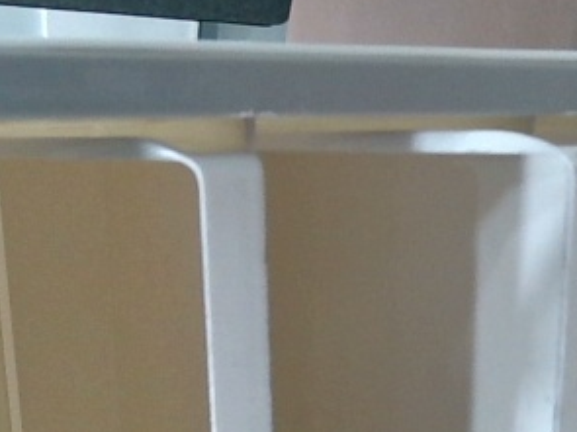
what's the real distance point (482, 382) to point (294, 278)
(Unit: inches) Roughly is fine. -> ~3 in
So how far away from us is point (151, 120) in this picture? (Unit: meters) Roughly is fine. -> ~0.13 m
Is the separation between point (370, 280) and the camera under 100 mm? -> no
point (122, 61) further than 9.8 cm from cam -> yes
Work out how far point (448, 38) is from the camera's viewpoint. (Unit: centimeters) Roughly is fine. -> ~37 cm
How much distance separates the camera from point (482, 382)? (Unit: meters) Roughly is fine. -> ~0.18 m
